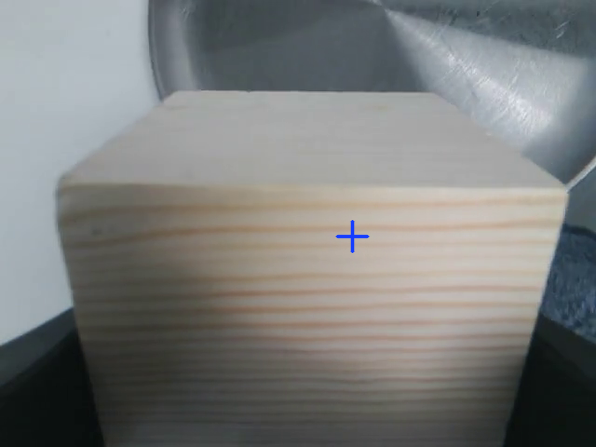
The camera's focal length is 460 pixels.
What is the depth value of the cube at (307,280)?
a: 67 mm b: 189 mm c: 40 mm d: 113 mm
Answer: a
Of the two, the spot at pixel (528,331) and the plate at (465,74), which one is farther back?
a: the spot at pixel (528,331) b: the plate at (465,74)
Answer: b
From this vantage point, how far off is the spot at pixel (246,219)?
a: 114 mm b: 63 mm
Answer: b
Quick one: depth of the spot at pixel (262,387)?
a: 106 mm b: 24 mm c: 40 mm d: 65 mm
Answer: d
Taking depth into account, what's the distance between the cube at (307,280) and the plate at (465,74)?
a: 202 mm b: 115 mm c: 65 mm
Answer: a
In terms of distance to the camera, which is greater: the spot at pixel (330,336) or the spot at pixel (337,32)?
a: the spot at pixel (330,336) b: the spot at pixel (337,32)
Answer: b
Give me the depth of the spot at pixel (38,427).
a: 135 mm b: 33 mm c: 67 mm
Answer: c
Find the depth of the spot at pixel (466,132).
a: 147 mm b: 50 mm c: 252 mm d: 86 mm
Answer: d
